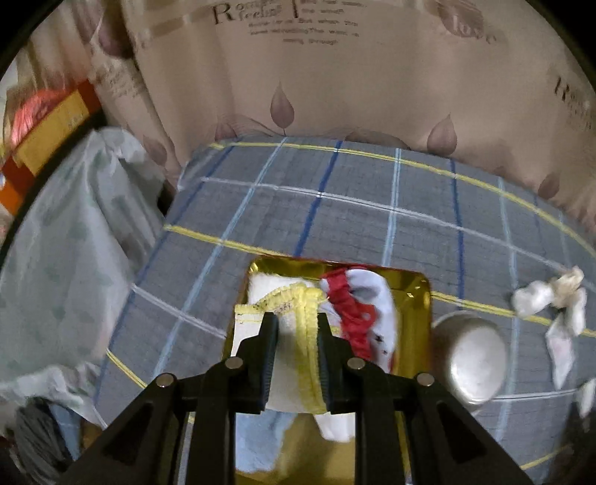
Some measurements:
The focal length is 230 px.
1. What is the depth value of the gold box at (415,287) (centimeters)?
19.7 cm
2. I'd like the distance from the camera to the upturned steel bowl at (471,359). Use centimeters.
14.6 cm
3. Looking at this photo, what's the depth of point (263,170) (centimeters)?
35.0 cm
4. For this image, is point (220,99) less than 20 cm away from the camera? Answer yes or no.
No
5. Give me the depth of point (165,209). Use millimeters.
756 mm
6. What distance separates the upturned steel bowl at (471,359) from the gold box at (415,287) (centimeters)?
9.3 cm
